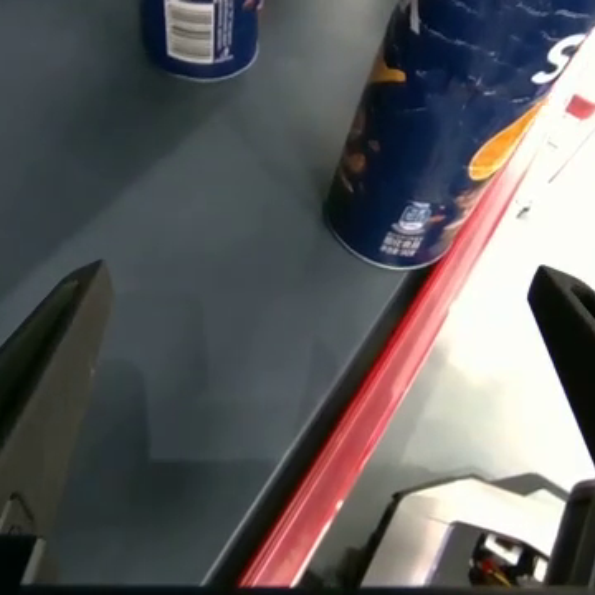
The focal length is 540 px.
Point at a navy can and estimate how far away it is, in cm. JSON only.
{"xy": [473, 57], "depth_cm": 17.1}
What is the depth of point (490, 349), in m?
1.24
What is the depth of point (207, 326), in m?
0.23
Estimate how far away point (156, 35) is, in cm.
28.7
